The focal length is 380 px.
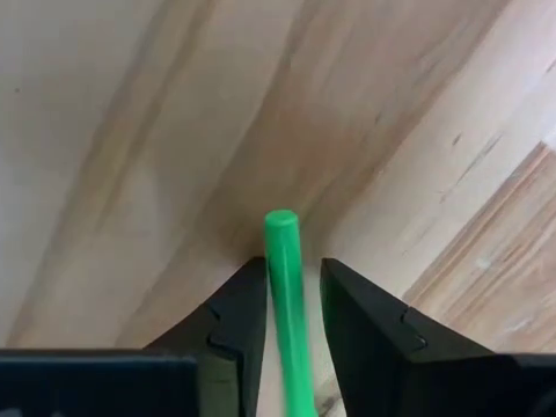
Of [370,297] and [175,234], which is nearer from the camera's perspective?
[370,297]

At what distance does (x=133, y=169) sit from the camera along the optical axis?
0.317 feet

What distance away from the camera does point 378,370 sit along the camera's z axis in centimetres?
6.6

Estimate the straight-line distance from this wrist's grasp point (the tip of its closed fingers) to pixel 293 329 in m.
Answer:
0.016

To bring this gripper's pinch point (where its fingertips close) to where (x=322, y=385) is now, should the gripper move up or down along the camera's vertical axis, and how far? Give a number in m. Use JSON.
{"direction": "down", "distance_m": 0.042}

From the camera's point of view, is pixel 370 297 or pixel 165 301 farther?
pixel 165 301

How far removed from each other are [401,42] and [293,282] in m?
0.067

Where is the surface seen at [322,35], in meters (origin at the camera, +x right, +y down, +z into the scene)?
(0.010, -0.040, 0.088)

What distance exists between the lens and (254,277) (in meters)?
0.090

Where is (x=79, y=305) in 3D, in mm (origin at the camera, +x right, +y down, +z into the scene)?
(-61, 29, 111)

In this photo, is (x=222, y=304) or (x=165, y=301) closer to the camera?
(x=222, y=304)

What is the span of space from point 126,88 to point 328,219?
0.062 m

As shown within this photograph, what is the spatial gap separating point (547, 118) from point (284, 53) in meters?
0.072

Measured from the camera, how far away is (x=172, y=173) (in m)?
0.098

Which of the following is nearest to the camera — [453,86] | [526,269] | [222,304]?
[222,304]

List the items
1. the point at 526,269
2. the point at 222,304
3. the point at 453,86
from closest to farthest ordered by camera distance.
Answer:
the point at 222,304 < the point at 453,86 < the point at 526,269

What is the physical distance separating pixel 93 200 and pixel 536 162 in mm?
122

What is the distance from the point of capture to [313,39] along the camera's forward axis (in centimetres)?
8.8

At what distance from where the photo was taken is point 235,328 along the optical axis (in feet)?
0.214

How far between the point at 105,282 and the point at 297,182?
63mm

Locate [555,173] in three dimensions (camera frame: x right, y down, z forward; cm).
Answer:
(7.8, -1.0, 10.7)

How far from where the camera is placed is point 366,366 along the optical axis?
7.1 cm

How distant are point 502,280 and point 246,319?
9.3cm

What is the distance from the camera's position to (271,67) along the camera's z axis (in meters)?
0.090

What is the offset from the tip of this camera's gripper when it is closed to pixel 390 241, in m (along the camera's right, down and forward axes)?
(0.027, -0.010, 0.002)

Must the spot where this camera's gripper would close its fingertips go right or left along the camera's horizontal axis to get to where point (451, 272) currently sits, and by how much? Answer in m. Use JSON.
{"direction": "right", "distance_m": 0.047}

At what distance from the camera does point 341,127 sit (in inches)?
3.82
